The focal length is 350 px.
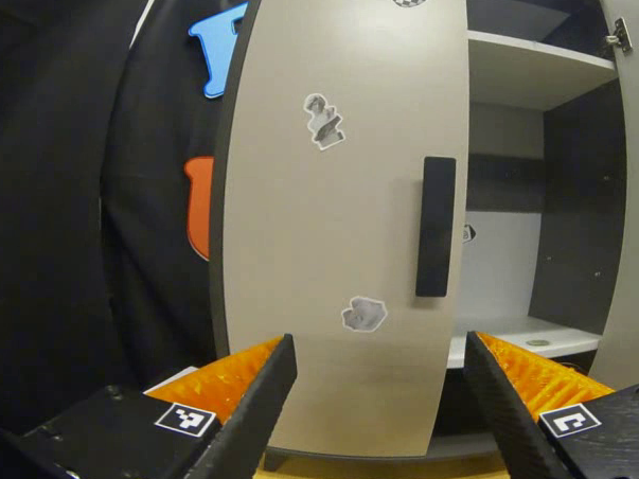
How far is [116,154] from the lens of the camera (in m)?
0.709

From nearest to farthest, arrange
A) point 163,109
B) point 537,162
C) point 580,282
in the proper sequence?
point 580,282 → point 537,162 → point 163,109

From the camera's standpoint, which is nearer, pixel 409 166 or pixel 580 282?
pixel 409 166

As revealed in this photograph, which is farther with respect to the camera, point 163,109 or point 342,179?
point 163,109

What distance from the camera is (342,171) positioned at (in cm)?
30.9

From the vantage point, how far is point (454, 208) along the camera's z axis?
0.967 feet

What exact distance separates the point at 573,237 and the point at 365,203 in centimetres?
38.2

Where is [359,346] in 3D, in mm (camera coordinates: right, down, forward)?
(37, 125, 333)

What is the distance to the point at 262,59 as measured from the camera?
30.2 centimetres

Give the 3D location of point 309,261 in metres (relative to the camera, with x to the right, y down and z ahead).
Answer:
(-0.010, 0.024, 0.326)

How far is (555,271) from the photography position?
1.596ft

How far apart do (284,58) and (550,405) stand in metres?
0.364

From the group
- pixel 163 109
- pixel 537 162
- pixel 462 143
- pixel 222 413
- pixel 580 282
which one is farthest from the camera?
pixel 163 109

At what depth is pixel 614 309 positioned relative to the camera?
30.4 cm

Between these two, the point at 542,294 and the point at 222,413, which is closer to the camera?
the point at 222,413

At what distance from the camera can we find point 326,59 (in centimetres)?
29.4

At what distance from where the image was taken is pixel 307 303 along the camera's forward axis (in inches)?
13.10

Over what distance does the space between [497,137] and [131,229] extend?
2.742 ft

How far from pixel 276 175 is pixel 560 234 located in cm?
48.4

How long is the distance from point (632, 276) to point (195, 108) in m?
0.936

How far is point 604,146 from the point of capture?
328 mm

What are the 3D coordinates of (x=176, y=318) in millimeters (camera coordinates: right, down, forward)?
(-356, 226, 765)

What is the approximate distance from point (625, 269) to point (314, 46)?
47.1 cm
